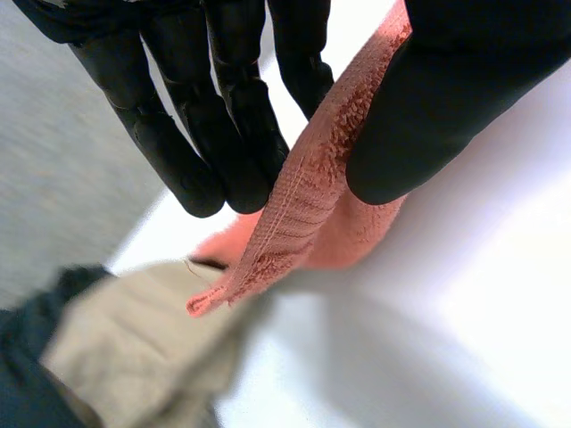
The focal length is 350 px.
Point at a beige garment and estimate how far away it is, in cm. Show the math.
Position in the image: (147, 365)
Edge pixels: (60, 324), (235, 366)
Apparent size = √((235 − 60)² + (366 − 324)²) = 180 px
Physical size ≈ 14.9 cm
Distance from the camera = focal length × physical size ÷ apparent size = 350 × 14.9 ÷ 180 = 29.0 cm
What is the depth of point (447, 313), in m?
0.229
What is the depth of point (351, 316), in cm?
26.5
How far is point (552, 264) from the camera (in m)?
0.205
